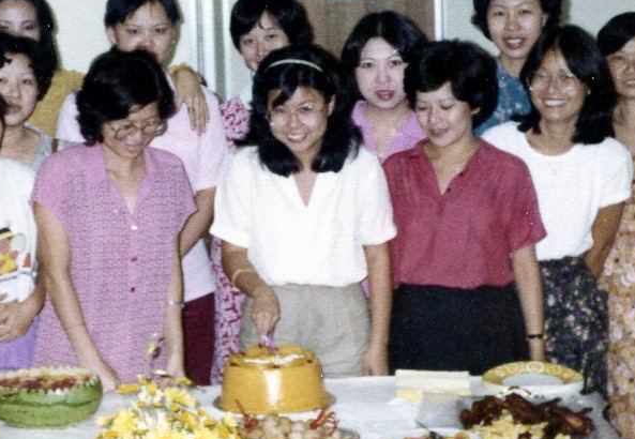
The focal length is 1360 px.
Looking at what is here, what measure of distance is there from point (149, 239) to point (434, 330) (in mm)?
760

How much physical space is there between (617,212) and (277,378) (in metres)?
1.30

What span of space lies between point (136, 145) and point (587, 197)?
1235 mm

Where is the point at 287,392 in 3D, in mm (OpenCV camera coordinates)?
(-62, 351, 2819)

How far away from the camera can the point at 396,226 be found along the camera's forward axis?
351 centimetres

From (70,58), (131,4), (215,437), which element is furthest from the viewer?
(70,58)

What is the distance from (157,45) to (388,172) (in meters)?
0.99

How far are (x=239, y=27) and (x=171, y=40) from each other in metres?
0.22

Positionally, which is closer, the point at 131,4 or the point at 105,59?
the point at 105,59

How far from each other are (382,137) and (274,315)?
0.77 metres

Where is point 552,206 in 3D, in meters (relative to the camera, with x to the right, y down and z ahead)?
(0.62, -0.04, 3.68)

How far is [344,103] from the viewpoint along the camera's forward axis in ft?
11.1

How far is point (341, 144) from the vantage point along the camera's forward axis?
11.0 feet

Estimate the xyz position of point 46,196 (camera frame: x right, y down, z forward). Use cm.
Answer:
(-64, -5, 322)

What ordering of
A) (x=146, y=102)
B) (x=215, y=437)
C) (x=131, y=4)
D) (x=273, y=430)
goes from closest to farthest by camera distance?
(x=215, y=437) < (x=273, y=430) < (x=146, y=102) < (x=131, y=4)

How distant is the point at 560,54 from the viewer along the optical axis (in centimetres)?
359

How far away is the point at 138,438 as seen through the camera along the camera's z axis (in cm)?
209

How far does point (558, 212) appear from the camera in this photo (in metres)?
3.68

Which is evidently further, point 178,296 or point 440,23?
point 440,23

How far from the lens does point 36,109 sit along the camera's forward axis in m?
4.29

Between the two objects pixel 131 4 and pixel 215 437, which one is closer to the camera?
pixel 215 437

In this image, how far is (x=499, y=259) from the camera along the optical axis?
3479mm

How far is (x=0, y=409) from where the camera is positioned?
2.84 m
